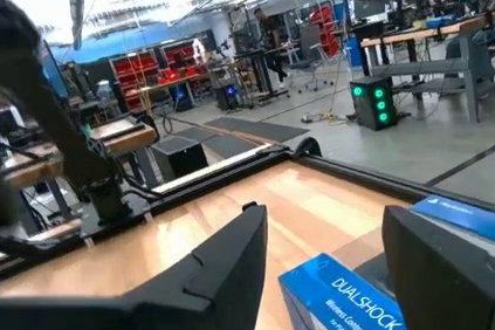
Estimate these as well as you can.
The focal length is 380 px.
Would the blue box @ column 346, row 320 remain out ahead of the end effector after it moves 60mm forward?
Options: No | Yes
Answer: Yes
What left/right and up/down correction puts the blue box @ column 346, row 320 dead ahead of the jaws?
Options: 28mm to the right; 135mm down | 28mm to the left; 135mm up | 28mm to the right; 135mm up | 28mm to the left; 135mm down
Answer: 28mm to the right; 135mm down
